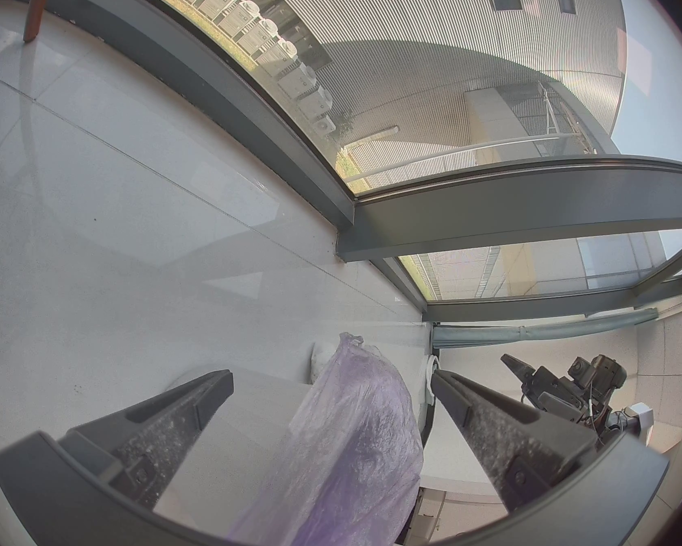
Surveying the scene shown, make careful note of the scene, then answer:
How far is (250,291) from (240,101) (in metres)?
0.312

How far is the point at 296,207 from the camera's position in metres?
0.444

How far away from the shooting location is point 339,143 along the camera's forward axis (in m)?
0.414

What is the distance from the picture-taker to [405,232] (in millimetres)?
478

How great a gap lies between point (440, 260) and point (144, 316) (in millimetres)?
1104

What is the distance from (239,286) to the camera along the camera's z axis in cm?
31.0

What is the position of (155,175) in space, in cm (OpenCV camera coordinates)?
(-23.5, -12.6, 19.6)

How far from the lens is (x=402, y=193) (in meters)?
0.514

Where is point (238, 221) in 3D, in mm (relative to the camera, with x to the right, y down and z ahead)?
(-165, -83, 316)

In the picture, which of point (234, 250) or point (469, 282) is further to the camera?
point (469, 282)

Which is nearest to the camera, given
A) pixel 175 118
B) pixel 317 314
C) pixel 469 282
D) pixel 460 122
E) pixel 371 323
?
pixel 175 118

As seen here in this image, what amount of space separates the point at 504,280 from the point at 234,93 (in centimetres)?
159.8

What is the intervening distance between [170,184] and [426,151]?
480 mm

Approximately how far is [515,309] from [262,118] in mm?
2025

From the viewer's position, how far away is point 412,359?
140.7 cm

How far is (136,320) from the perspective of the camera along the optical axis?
0.175 meters

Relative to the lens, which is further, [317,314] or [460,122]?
[317,314]

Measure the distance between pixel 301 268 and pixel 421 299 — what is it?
131.5 centimetres

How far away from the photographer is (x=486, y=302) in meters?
1.562

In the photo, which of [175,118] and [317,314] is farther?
[317,314]

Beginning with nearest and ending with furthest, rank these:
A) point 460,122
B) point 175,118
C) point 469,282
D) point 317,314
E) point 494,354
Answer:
point 175,118, point 460,122, point 317,314, point 469,282, point 494,354

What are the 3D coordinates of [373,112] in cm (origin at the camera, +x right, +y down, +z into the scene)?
(6.5, -30.0, 34.0)

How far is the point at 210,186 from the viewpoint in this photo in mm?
271
